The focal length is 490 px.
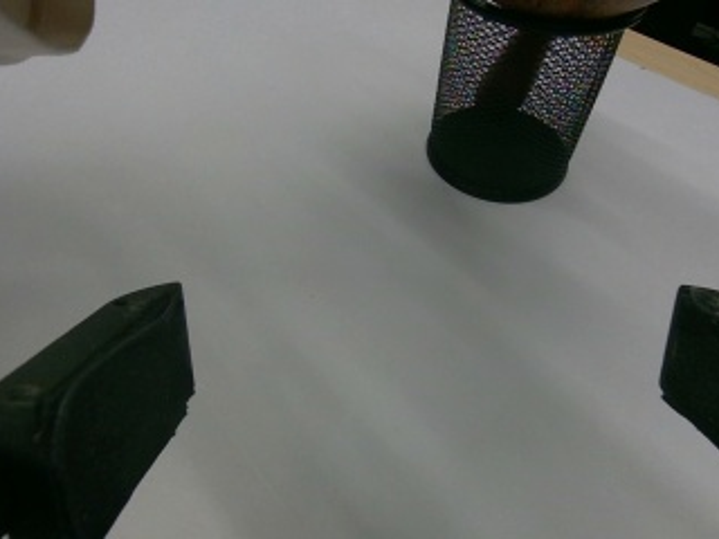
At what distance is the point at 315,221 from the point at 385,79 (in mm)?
141

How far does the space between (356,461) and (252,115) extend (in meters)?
0.220

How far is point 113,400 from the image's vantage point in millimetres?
66

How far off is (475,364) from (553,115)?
0.124 metres

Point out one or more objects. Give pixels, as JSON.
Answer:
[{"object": "black mesh cup", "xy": [517, 111]}]

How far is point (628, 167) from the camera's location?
28.2cm

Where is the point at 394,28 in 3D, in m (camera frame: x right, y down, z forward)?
(0.028, -0.191, 0.383)

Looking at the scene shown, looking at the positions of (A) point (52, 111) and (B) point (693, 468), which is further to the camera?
(A) point (52, 111)

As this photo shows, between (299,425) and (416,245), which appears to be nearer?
(299,425)

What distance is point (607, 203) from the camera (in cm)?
26.3

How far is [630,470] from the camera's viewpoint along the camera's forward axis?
0.175 m

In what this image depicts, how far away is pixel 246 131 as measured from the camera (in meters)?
0.297

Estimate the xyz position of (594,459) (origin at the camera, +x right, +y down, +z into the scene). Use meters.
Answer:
(0.088, 0.071, 0.178)

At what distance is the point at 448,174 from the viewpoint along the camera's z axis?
0.879 feet

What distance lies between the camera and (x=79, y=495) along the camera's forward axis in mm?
59

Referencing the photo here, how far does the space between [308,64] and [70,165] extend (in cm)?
16.7

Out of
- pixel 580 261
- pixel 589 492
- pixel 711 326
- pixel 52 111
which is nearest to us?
pixel 711 326

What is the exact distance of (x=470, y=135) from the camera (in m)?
0.243
